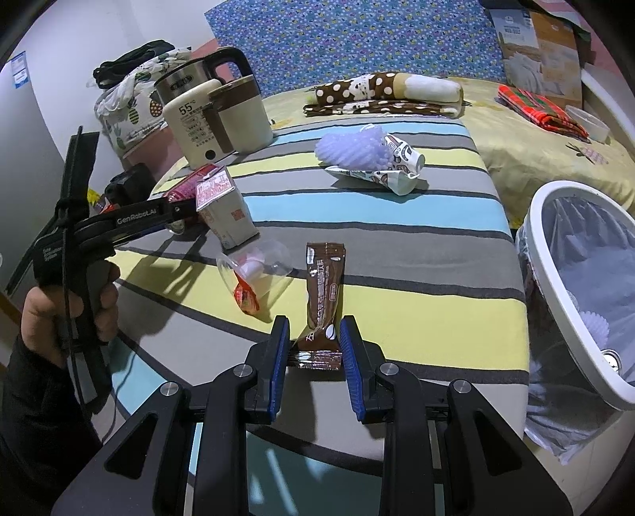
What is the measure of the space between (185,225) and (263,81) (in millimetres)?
1454

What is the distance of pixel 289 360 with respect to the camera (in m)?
0.12

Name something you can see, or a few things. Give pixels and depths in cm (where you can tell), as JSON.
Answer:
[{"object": "white trash bin", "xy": [575, 294]}, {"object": "carton", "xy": [224, 206], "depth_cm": 18.5}, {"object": "brown snack wrapper", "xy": [323, 294], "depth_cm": 13.7}, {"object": "crumpled clear cup", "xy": [253, 269]}, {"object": "paper cup", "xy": [397, 170], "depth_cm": 17.8}]

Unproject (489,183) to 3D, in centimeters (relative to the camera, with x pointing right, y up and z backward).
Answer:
(17.4, 7.7, -18.1)

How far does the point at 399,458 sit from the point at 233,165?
42.1 centimetres

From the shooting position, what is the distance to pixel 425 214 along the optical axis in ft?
0.57

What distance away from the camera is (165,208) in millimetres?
165

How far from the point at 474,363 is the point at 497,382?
1.8 centimetres

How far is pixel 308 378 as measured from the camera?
0.391 feet

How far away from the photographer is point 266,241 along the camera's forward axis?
205 mm

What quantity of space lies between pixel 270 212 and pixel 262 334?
13.1cm

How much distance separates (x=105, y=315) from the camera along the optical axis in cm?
14.6

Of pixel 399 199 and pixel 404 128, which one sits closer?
pixel 399 199

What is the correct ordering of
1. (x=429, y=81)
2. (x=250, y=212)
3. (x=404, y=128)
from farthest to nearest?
(x=429, y=81) → (x=404, y=128) → (x=250, y=212)

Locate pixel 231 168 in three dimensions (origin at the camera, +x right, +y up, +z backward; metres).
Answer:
(-0.128, 0.154, -0.364)

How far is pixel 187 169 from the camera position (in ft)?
1.52

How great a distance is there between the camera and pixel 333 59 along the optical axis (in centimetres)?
100.6

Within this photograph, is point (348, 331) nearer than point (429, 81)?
Yes
